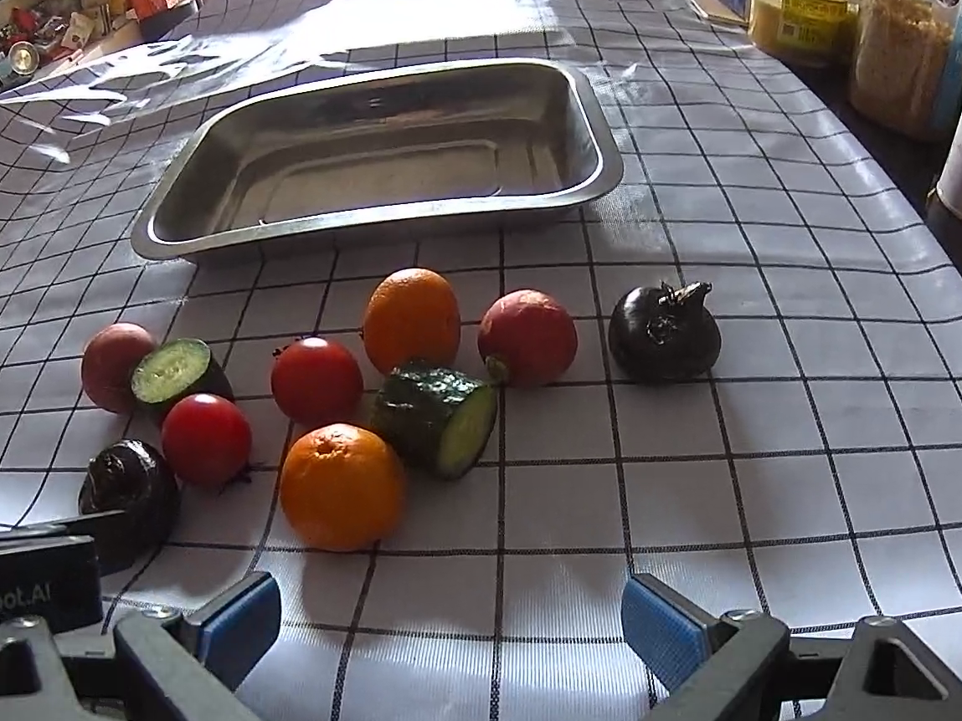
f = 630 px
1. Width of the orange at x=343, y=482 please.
0.039 m, roughly.
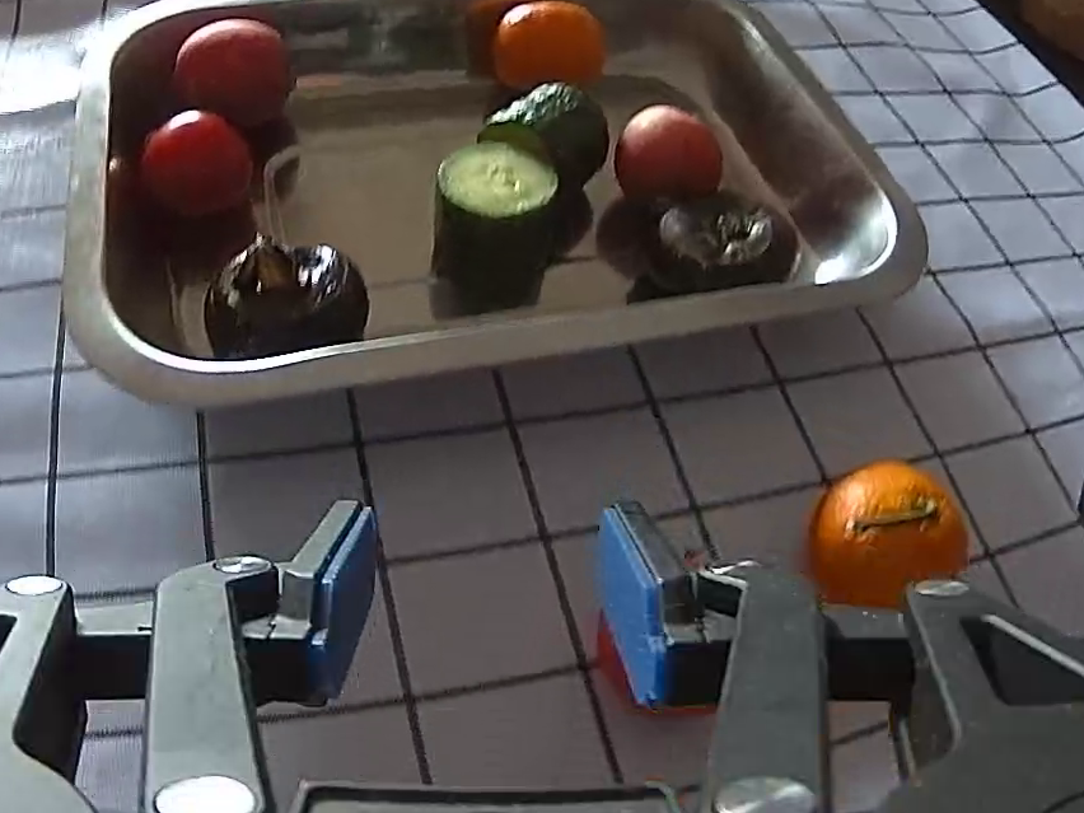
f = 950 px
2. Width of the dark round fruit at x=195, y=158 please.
0.034 m, roughly.
